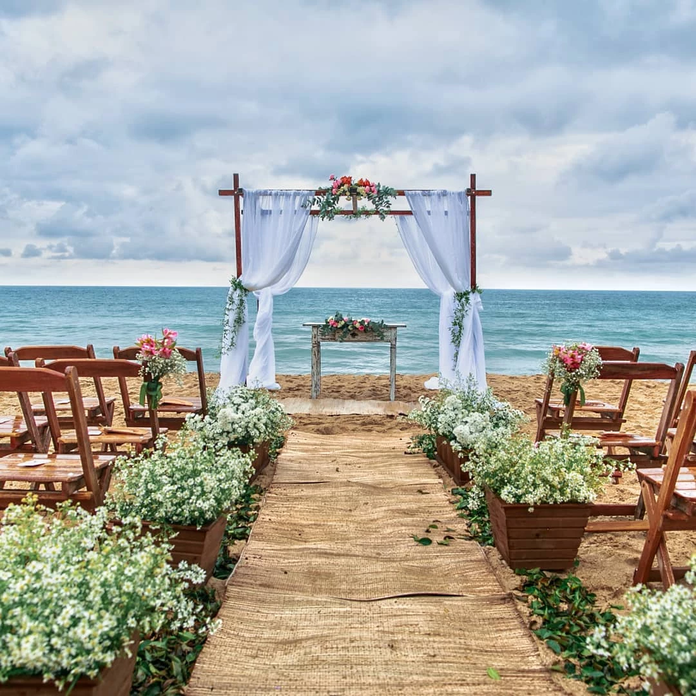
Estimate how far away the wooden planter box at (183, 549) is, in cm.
233.4
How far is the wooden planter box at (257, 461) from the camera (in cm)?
405.9
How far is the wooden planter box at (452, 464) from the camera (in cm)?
407.0
